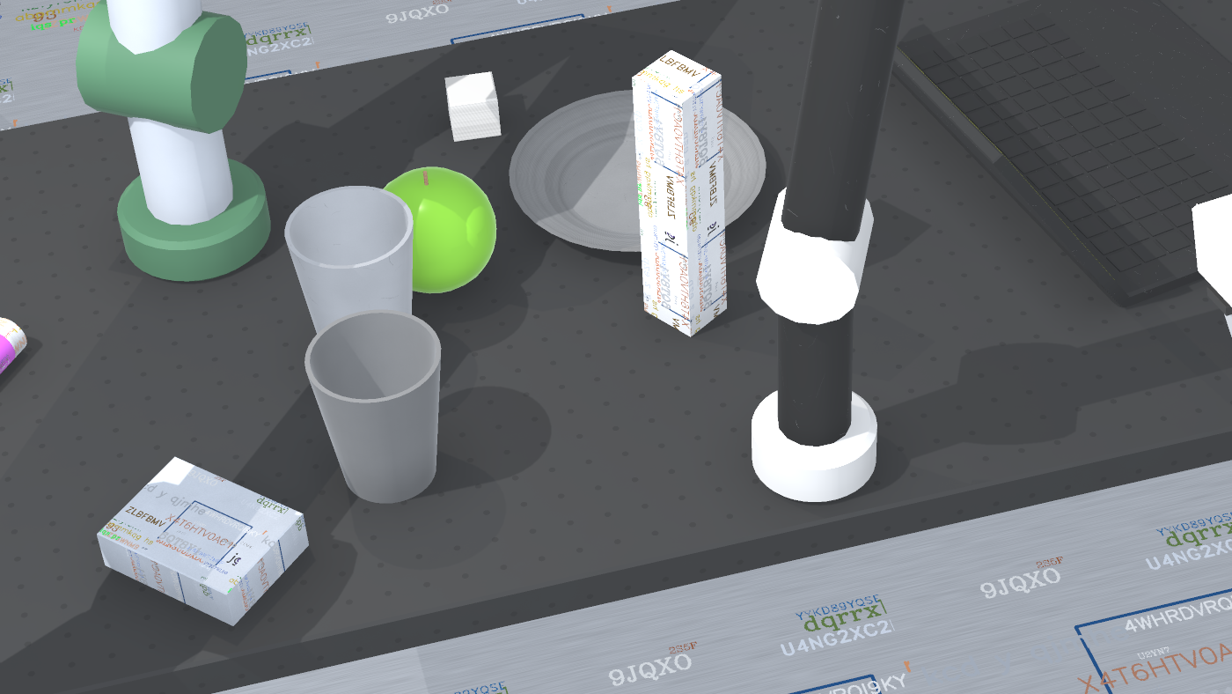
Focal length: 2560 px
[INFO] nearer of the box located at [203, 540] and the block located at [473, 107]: the box
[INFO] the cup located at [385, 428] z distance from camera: 148 cm
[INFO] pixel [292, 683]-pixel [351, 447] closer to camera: pixel [351, 447]
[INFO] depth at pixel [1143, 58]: 181 cm
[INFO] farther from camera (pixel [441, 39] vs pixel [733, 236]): pixel [441, 39]
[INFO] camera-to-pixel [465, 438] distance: 158 cm
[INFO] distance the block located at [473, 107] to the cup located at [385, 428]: 36 cm
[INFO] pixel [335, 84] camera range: 185 cm
